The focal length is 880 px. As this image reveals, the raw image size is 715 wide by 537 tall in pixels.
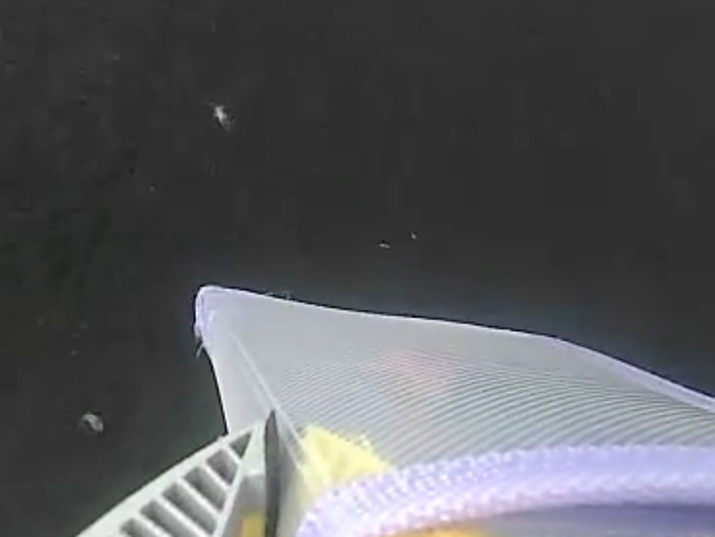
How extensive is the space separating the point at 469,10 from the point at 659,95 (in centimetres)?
8.7

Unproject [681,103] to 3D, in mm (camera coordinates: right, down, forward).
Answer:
(135, -69, 370)

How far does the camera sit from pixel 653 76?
1.229 feet

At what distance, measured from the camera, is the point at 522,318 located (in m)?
0.318

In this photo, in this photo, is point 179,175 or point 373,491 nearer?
point 373,491

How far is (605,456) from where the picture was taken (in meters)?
0.112

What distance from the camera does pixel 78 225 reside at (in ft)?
1.013

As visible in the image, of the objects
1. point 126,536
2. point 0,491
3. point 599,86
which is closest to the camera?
point 126,536

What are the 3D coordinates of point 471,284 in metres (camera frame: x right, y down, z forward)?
(0.042, 0.006, 0.321)

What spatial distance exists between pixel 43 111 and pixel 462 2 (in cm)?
17.6

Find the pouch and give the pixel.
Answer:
[545,400]

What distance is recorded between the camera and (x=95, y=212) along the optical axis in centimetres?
31.2

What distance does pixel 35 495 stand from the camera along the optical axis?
0.269 meters

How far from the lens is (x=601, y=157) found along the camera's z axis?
0.354 metres

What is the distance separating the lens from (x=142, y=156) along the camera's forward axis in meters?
0.324

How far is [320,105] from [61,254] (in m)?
0.113

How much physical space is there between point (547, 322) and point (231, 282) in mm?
115

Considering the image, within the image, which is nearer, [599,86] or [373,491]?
[373,491]
